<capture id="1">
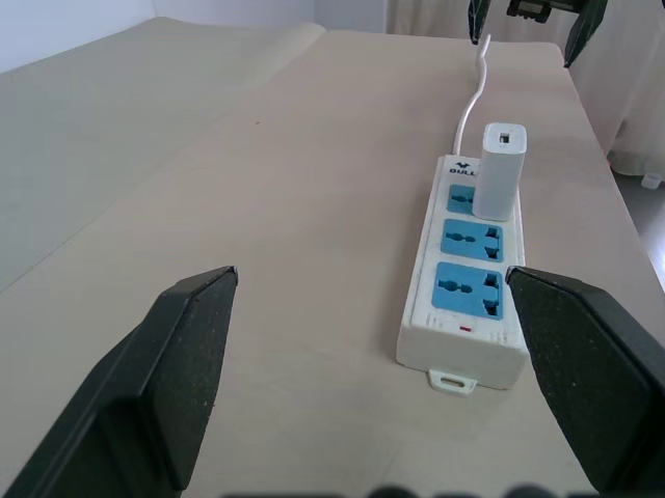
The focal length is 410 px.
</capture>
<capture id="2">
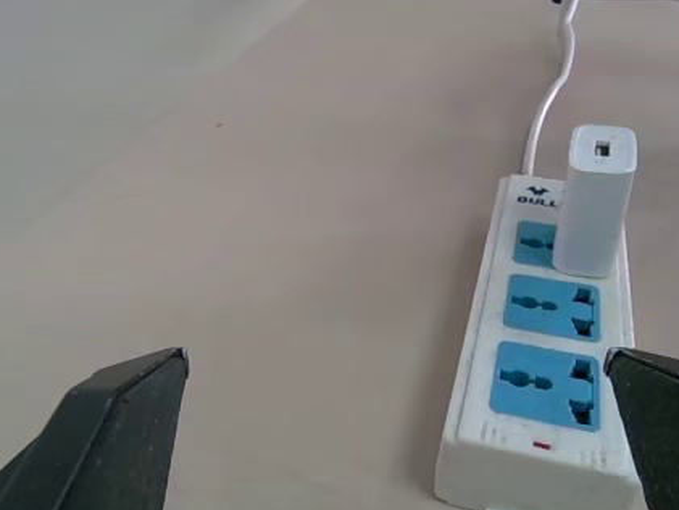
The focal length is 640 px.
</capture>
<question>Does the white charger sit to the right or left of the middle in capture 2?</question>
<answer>Right</answer>
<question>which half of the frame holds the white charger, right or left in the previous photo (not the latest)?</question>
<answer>Right</answer>
